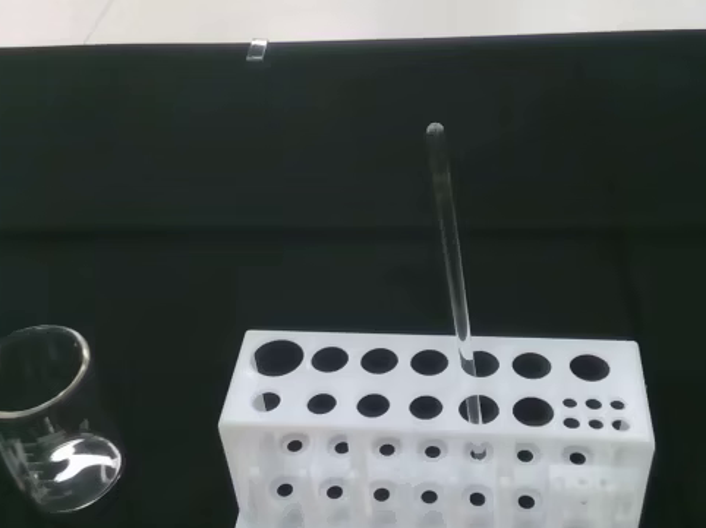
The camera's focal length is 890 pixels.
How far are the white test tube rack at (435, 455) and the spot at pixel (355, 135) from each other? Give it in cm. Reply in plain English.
My estimate is 42.7 centimetres.
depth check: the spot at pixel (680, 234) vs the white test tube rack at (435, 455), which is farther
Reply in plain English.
That's the spot at pixel (680, 234).
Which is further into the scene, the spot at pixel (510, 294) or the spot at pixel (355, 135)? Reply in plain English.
It's the spot at pixel (355, 135).
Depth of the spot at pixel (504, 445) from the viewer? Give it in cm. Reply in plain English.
It's 46.8 centimetres away.
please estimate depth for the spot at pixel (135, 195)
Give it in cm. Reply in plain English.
It's about 79.5 centimetres away.
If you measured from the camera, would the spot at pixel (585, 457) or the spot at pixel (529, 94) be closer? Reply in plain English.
The spot at pixel (585, 457) is nearer.
